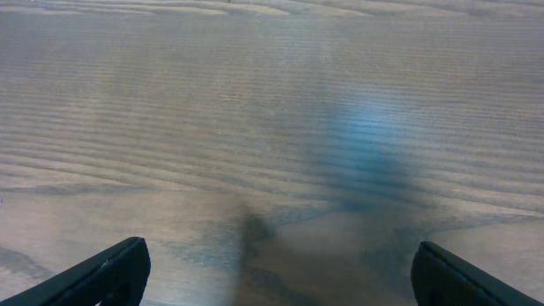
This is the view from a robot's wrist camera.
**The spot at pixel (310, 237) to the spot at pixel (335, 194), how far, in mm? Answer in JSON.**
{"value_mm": 32}

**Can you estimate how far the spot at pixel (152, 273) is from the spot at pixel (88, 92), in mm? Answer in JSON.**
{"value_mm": 168}

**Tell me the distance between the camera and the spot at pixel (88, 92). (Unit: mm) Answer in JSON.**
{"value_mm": 248}

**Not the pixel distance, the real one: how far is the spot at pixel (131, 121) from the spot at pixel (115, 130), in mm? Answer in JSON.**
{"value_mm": 14}

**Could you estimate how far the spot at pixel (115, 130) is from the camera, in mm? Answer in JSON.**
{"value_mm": 226}

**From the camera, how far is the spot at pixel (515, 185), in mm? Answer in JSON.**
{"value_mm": 176}

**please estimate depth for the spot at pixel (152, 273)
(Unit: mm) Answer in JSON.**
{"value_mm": 173}

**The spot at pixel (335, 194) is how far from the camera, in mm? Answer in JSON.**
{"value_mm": 185}

